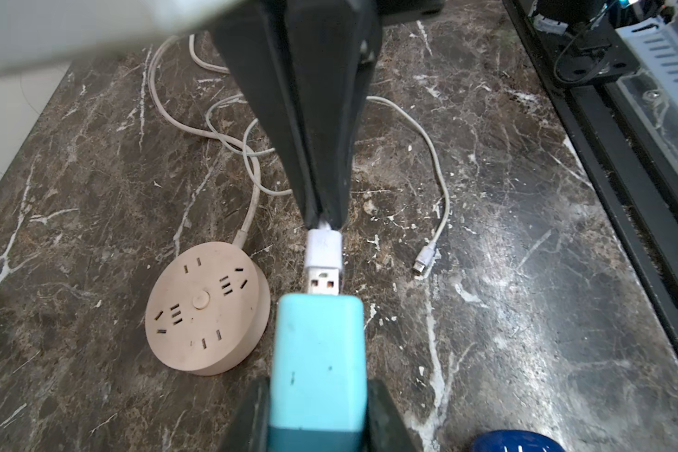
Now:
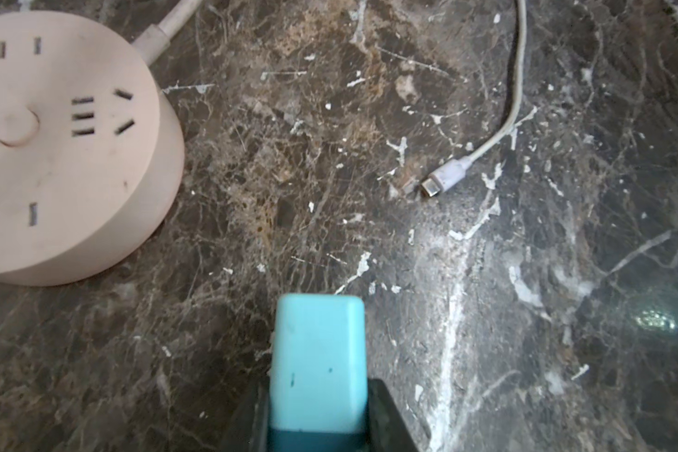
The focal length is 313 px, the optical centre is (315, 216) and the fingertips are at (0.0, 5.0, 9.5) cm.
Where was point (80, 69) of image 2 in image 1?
[218, 265]
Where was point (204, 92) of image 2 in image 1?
[268, 250]
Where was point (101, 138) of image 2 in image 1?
[236, 292]
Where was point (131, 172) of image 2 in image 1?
[252, 302]
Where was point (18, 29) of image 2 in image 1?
[189, 257]
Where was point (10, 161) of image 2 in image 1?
[203, 316]
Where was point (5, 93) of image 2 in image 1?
[193, 287]
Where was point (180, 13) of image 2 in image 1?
[248, 218]
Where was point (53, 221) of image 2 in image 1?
[227, 335]
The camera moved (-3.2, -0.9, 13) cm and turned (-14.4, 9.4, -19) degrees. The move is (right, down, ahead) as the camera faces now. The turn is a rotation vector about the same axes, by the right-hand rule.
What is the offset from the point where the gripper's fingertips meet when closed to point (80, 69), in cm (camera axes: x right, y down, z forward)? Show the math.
In image 1: (218, 265)
Lens distortion: small
With the camera's turn undone = (218, 265) rotated by (14.4, -9.4, 19) degrees = (160, 142)
Disparity in x = 160 - 80 = 80 px
Pixels from centre = 160 - 315 = -155 px
Depth = (focal length * move right - pixels from centre * move ahead) / disparity = (313 * (-3.2) - (-155) * 13) / 80 = (-1001.6 - (-2015)) / 80 = 1013.4 / 80 = 12.7 cm
Right of the camera ~ -9.5 cm
Down from the camera ~ -5.6 cm
Offset = (right, down, depth) - fingertips = (-9.5, -5.6, 12.7) - (0.0, 5.0, 9.5) = (-9.5, -10.6, 3.2) cm
Between the fingers? no
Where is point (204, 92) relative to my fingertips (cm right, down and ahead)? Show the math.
In image 1: (268, 250)
Lens distortion: small, but non-square pixels can throw off triangulation
Estimated depth ~ 15.6 cm
Right of the camera ~ -5.6 cm
Down from the camera ~ -5.8 cm
Offset = (right, down, depth) - fingertips = (-5.6, -5.8, 15.6) - (0.0, 5.0, 9.5) = (-5.6, -10.8, 6.1) cm
Between the fingers? no
